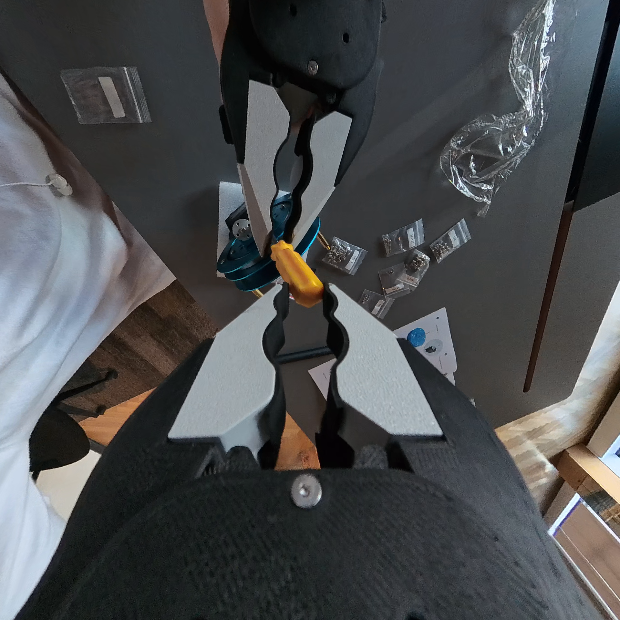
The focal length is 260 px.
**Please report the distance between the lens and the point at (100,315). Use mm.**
~337 millimetres

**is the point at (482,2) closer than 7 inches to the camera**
No

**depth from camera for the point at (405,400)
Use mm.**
~72 millimetres

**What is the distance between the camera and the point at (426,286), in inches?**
~17.8 inches

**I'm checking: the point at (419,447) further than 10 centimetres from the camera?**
No

